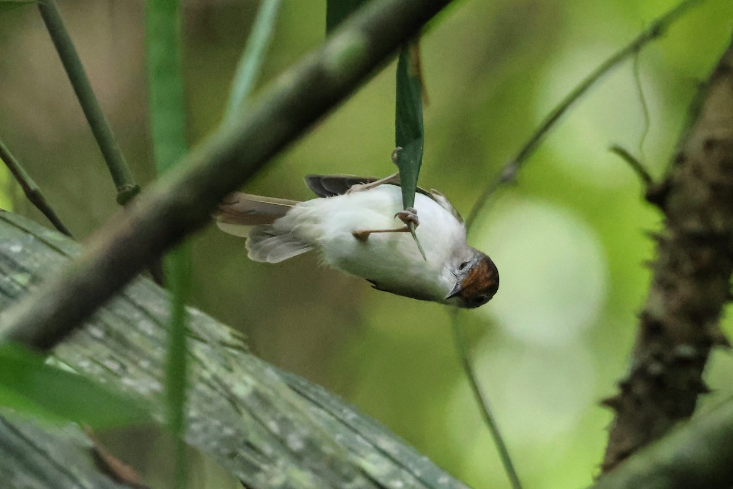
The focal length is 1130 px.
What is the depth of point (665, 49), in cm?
52.0
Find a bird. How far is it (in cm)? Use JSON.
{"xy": [369, 238], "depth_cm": 40.3}
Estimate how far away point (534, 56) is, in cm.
55.8
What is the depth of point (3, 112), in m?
0.495
